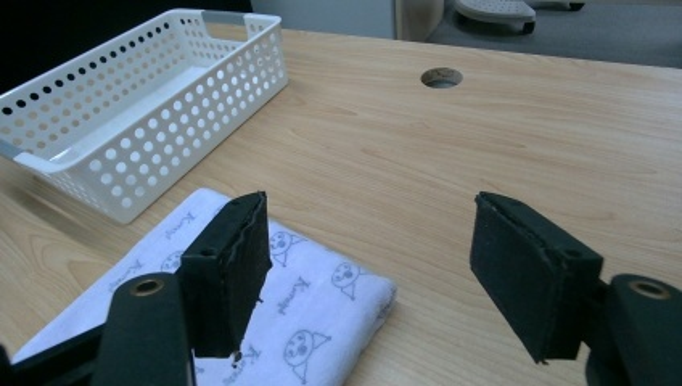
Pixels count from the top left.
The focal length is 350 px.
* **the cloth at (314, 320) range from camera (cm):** 20.7
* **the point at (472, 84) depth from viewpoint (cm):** 40.4
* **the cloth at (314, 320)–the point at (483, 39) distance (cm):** 177.3
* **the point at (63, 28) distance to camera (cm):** 116.2
